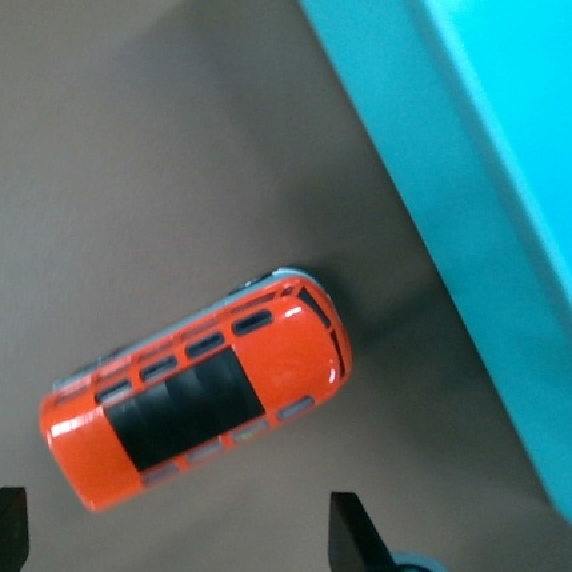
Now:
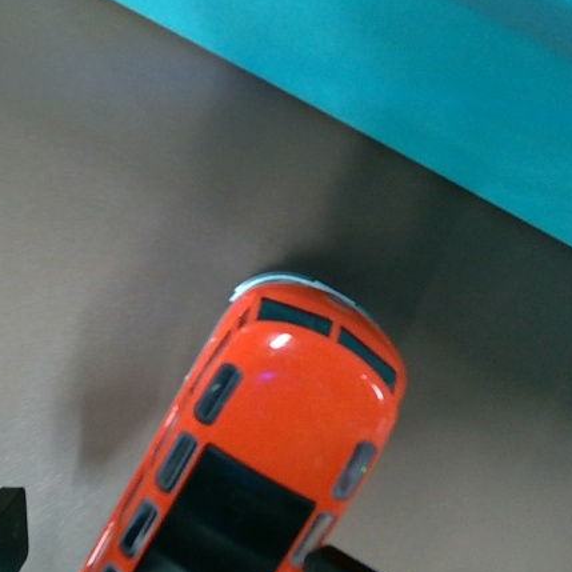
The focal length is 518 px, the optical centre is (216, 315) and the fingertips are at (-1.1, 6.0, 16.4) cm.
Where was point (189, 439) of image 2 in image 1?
[219, 337]
